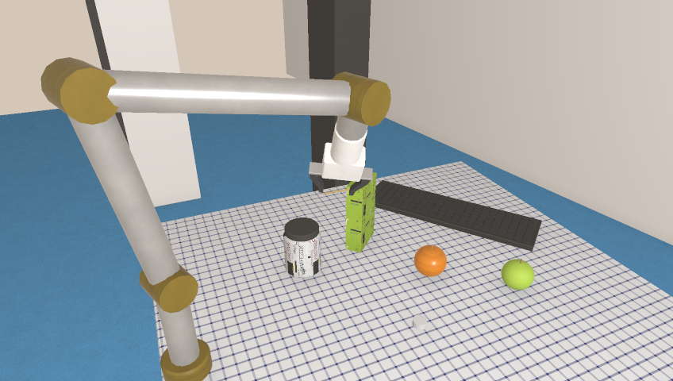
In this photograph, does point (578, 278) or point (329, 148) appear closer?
point (329, 148)

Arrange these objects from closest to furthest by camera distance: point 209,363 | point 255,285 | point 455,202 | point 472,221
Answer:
point 209,363 → point 255,285 → point 472,221 → point 455,202

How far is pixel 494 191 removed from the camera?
1.283m

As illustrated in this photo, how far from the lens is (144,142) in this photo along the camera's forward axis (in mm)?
2546

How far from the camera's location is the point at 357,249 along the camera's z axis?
40.64 inches

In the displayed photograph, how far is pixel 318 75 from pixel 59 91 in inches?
75.83

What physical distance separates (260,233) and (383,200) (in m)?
0.335

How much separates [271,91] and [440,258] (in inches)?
21.44

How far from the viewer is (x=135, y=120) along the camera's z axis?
2475 mm

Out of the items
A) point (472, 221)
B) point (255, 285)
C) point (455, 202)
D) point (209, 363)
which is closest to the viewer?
point (209, 363)

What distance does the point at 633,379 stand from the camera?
739 millimetres

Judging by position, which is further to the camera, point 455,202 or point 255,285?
point 455,202

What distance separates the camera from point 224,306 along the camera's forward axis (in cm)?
88.3

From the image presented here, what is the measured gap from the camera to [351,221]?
39.49 inches

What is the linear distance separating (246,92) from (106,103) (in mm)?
149

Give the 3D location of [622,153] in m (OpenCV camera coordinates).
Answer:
(1.563, -0.202, 2.492)

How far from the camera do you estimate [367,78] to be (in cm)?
59.0

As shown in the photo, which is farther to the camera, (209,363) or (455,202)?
(455,202)

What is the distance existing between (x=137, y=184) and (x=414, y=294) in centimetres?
57.7

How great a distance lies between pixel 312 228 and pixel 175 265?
337mm

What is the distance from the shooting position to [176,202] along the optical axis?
9.144ft

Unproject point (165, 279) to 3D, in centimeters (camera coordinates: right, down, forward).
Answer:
(-23.7, 12.3, 63.2)

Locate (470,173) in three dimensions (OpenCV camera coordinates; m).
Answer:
(0.405, -0.052, 1.382)
